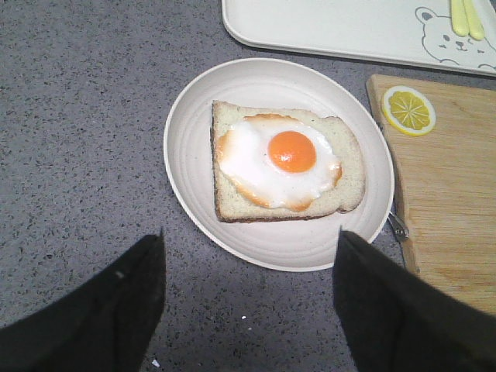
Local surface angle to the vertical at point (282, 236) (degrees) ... 86
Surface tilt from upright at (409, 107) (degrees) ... 89
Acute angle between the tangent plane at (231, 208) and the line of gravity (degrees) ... 88
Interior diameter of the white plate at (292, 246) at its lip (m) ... 0.19
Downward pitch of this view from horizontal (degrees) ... 61
